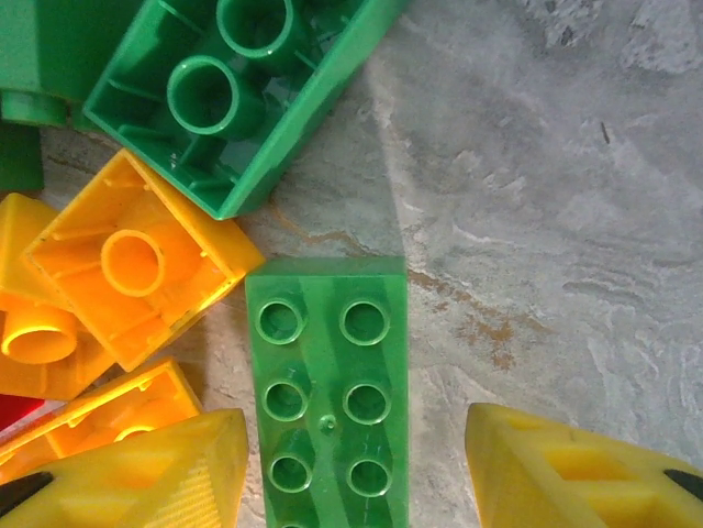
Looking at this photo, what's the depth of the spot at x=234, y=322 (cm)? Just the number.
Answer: 10.6
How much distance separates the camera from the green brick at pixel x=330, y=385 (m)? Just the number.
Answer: 0.083
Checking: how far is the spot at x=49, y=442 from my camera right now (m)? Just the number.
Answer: 0.097
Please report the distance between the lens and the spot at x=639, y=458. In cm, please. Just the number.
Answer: 6.6
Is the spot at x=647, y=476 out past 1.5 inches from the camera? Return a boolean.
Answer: true
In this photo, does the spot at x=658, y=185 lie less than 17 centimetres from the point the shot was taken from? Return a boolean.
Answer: true
